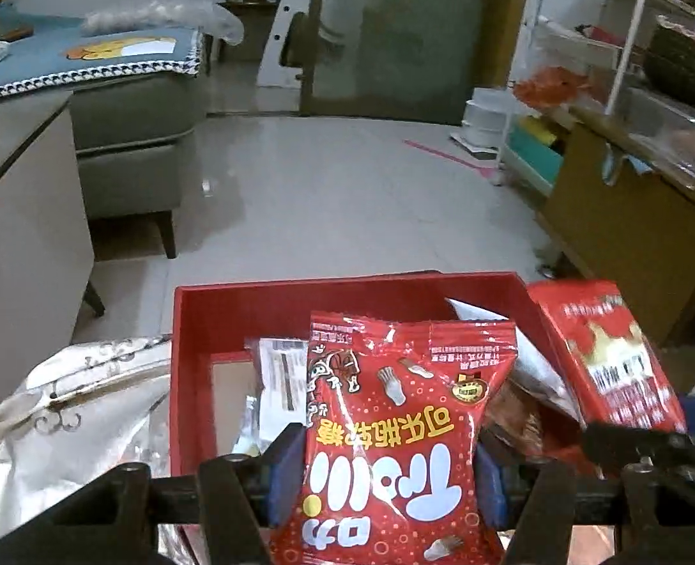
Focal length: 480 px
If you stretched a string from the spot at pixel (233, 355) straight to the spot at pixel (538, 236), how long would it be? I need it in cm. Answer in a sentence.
I'd say 103.1 centimeters.

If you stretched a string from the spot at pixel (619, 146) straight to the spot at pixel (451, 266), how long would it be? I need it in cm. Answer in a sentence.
I'd say 45.1 centimeters.

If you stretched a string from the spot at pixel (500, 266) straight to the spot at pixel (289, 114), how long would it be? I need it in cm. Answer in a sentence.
I'd say 113.0 centimeters.

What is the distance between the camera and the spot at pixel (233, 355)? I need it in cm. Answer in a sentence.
It's about 36.9 centimeters away.

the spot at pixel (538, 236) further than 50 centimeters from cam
Yes.

